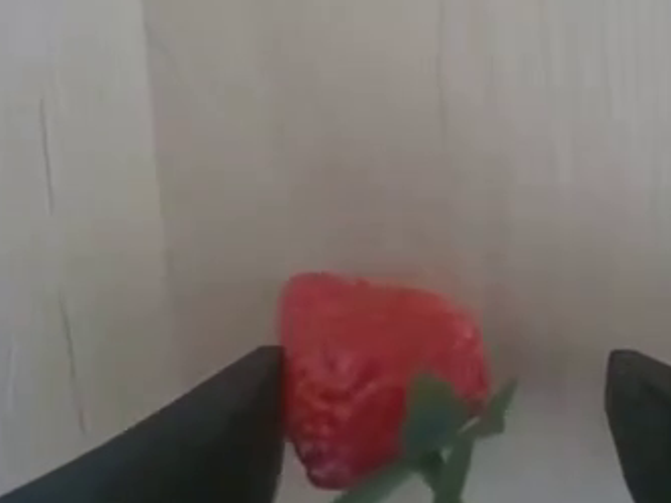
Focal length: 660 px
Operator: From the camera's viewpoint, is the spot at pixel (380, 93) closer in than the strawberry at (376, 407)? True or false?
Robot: false
